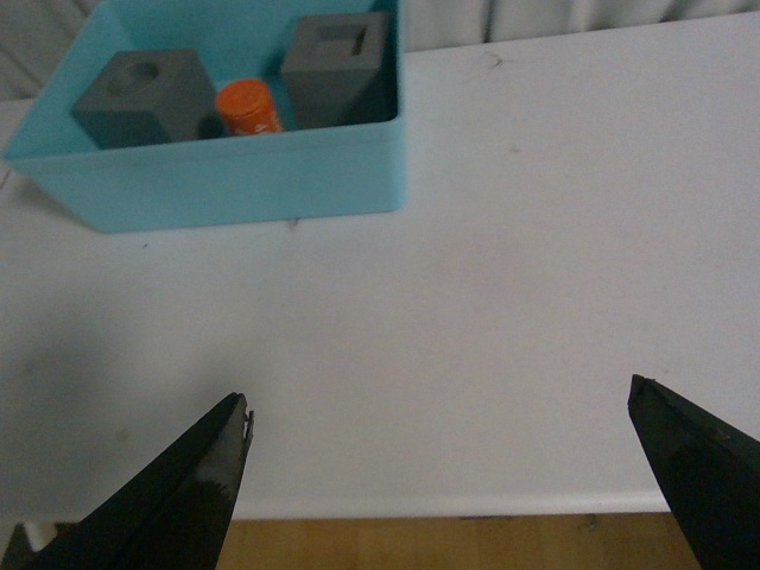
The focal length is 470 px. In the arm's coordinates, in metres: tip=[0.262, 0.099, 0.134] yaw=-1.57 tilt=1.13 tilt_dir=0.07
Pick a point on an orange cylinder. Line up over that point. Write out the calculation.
Orange cylinder: at (244, 101)
Where the gripper would land: (443, 536)
Error right in the picture ~ -0.142 m
Error up in the picture ~ 0.309 m
Picture right, in the arm's axes = (cos(yaw), sin(yaw)) = (cos(-1.57), sin(-1.57)) = (0.001, -1.000)
Picture up, in the arm's axes = (-sin(yaw), cos(yaw)) = (1.000, 0.001)
Move = error right * picture right + error up * picture up = -0.142 * (0.001, -1.000) + 0.309 * (1.000, 0.001) = (0.309, 0.142) m
Goal = tip + move = (0.262, 0.099) + (0.309, 0.142) = (0.571, 0.241) m
Length of the move = sqrt(0.309**2 + 0.142**2) = 0.340 m
Lined up before moving (within 0.02 m)? 0.340 >= 0.02, so no
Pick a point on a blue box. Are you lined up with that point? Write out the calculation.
Blue box: at (336, 171)
Where the gripper would land: (443, 536)
Error right in the picture ~ -0.065 m
Error up in the picture ~ 0.244 m
Picture right, in the arm's axes = (cos(yaw), sin(yaw)) = (cos(-1.57), sin(-1.57)) = (0.001, -1.000)
Picture up, in the arm's axes = (-sin(yaw), cos(yaw)) = (1.000, 0.001)
Move = error right * picture right + error up * picture up = -0.065 * (0.001, -1.000) + 0.244 * (1.000, 0.001) = (0.244, 0.065) m
Goal = tip + move = (0.262, 0.099) + (0.244, 0.065) = (0.506, 0.164) m
Length of the move = sqrt(0.244**2 + 0.065**2) = 0.253 m
Lined up (within 0.02 m)? 0.253 >= 0.02, so no
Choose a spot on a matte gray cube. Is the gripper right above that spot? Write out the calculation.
Matte gray cube: at (151, 95)
Where the gripper would land: (443, 536)
Error right in the picture ~ -0.228 m
Error up in the picture ~ 0.327 m
Picture right, in the arm's axes = (cos(yaw), sin(yaw)) = (cos(-1.57), sin(-1.57)) = (0.001, -1.000)
Picture up, in the arm's axes = (-sin(yaw), cos(yaw)) = (1.000, 0.001)
Move = error right * picture right + error up * picture up = -0.228 * (0.001, -1.000) + 0.327 * (1.000, 0.001) = (0.327, 0.228) m
Goal = tip + move = (0.262, 0.099) + (0.327, 0.228) = (0.589, 0.327) m
Length of the move = sqrt(0.327**2 + 0.228**2) = 0.399 m
Lined up (within 0.02 m)? 0.399 >= 0.02, so no
